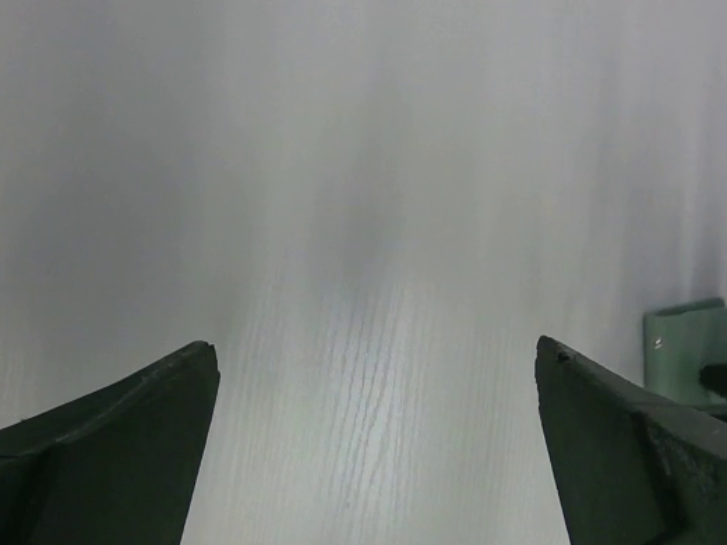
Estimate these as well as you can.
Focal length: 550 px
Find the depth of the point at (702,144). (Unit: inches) 13.4 inches
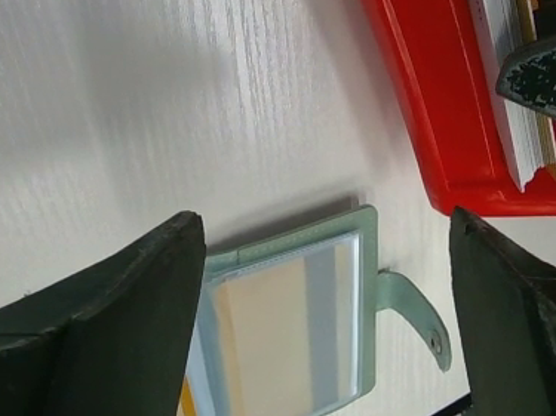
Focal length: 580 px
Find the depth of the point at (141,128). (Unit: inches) 7.0 inches
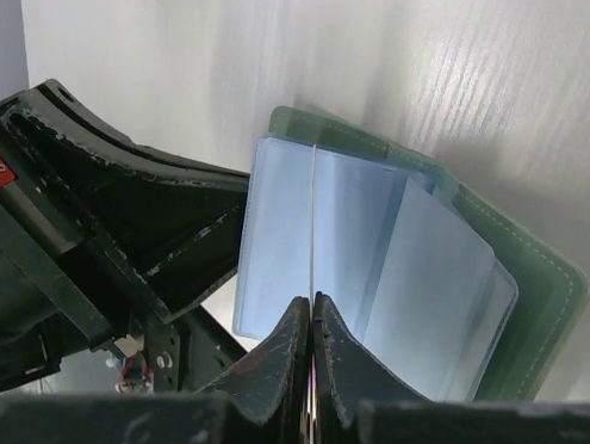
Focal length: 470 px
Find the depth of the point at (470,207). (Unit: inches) 6.3 inches
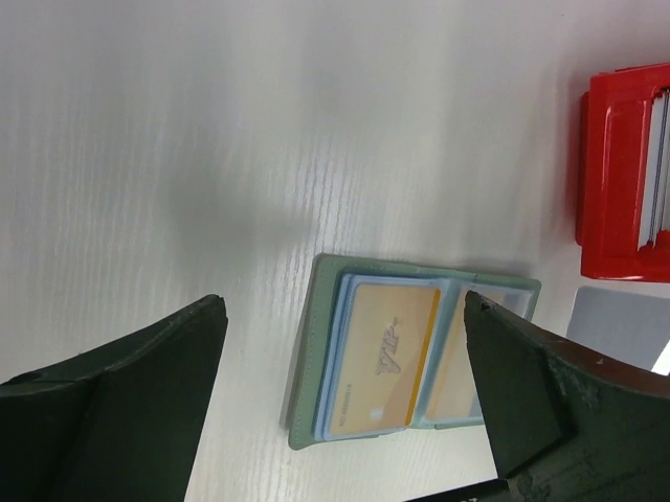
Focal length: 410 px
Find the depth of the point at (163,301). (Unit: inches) 6.8 inches
